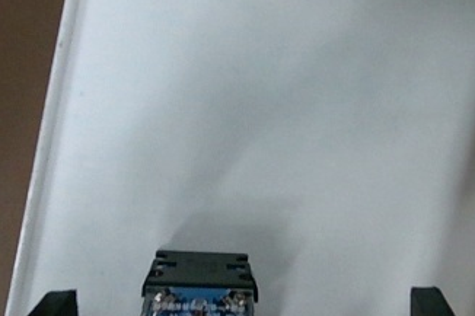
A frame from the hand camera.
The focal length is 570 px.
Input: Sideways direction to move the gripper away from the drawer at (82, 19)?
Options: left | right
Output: right
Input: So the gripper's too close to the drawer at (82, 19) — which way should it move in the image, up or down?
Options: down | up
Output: down
